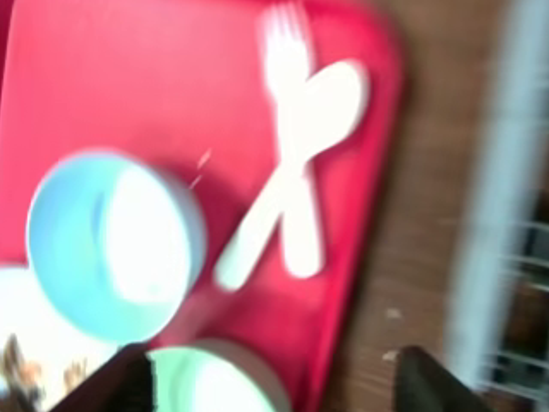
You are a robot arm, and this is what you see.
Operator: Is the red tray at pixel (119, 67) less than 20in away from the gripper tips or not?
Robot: yes
